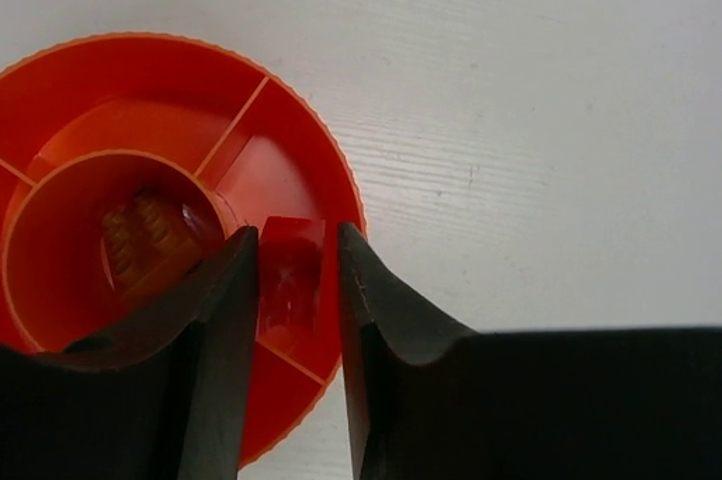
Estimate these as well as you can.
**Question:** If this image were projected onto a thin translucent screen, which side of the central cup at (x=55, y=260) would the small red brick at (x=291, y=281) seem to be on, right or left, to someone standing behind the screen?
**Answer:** Left.

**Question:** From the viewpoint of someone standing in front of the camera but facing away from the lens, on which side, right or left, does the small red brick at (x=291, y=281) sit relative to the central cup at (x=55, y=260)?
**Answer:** Right.

